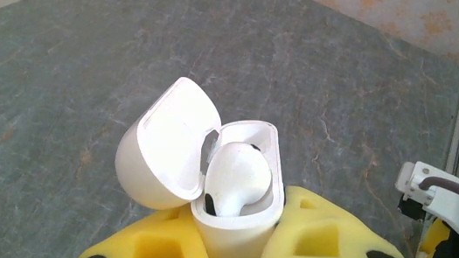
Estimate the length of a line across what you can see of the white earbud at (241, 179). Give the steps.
Real span ≈ 1.4 cm
Edge pixels: (205, 179), (270, 179)
Span in the image = 270 − 205 = 65 px
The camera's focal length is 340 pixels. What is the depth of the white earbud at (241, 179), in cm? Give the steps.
Depth = focal length × real span ÷ span in the image = 340 × 1.4 ÷ 65 = 7.3 cm
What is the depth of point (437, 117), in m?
0.528
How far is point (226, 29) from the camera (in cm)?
62.2
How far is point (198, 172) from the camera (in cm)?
8.2
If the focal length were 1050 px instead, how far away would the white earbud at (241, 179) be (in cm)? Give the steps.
Depth = focal length × real span ÷ span in the image = 1050 × 1.4 ÷ 65 = 22.6 cm
